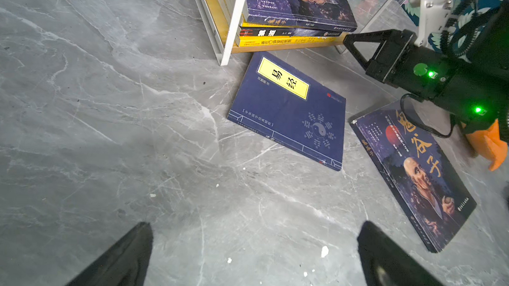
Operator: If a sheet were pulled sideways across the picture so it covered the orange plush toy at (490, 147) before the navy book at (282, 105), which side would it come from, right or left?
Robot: Right
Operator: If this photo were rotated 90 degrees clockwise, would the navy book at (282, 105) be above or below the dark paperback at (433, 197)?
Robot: Above
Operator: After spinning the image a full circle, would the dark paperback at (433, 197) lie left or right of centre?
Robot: Right
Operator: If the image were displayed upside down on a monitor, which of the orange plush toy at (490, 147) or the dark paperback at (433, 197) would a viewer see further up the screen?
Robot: The dark paperback
